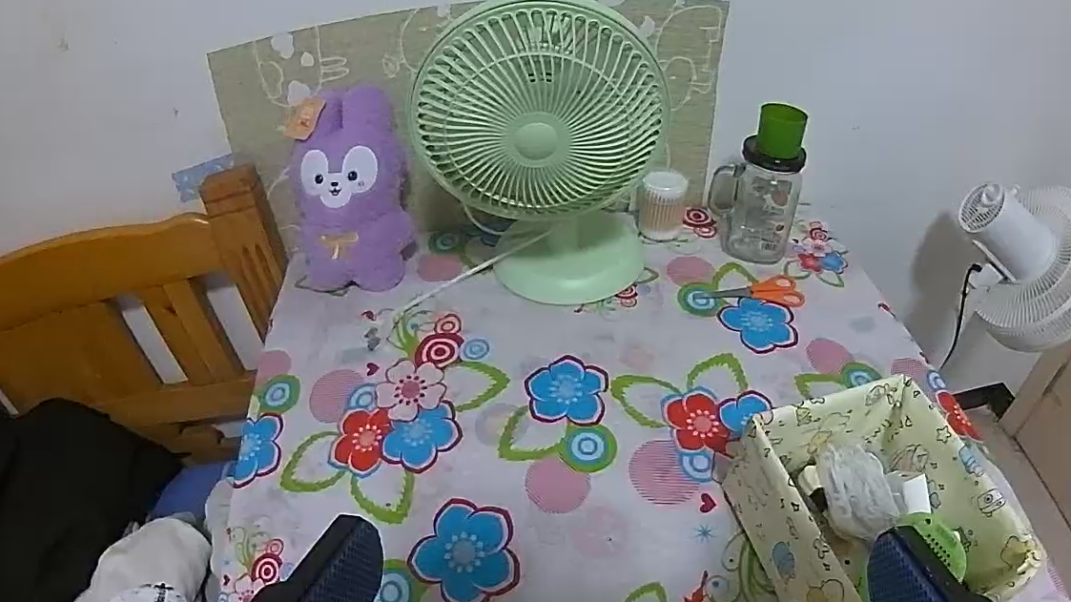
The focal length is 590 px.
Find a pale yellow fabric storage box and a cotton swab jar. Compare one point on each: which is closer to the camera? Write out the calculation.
Pale yellow fabric storage box: at (783, 556), depth ≈ 37.3 cm
Cotton swab jar: at (664, 208), depth ≈ 68.5 cm
Depths: 37.3 < 68.5
Answer: pale yellow fabric storage box
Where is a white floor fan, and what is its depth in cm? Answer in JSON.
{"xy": [1040, 270], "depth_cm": 73.9}
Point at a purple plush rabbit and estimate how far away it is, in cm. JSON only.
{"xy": [351, 194], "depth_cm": 55.5}
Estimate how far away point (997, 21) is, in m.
0.644
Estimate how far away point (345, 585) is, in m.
0.094
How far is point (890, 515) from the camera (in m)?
0.390
